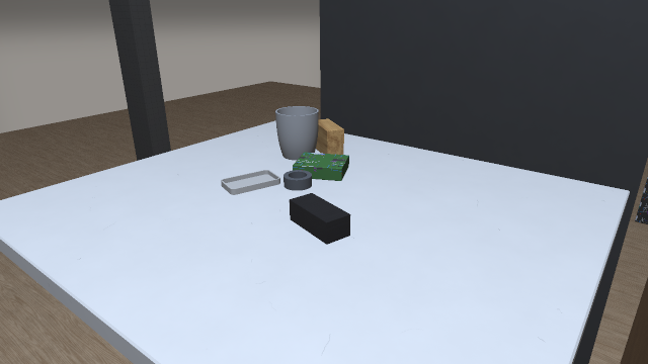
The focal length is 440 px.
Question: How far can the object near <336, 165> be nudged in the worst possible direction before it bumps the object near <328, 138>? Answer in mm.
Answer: 34

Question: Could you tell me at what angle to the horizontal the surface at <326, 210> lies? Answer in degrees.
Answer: 0

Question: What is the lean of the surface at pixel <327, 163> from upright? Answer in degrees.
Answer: 88

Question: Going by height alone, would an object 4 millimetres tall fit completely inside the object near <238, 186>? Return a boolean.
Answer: true

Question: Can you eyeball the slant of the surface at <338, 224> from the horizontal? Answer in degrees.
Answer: 89

